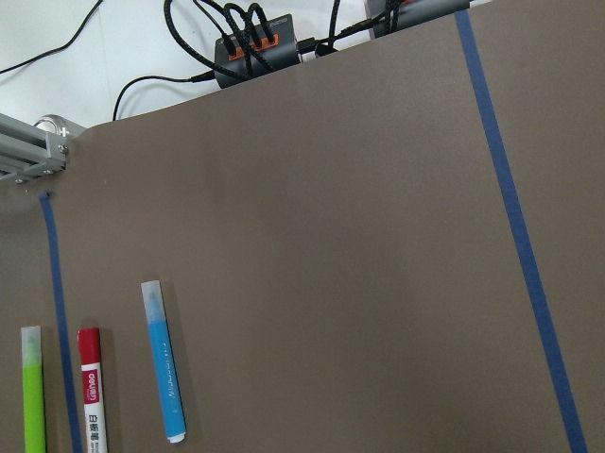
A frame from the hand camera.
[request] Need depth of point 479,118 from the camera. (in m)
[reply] 0.334 meters, roughly.
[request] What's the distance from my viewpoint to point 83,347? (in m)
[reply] It's roughly 0.384 meters from the lens.
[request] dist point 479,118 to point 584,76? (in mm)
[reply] Approximately 78 millimeters.
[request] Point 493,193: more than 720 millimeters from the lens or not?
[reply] no
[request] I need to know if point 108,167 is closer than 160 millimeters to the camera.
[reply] no
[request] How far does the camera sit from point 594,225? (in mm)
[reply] 306 millimeters or so.
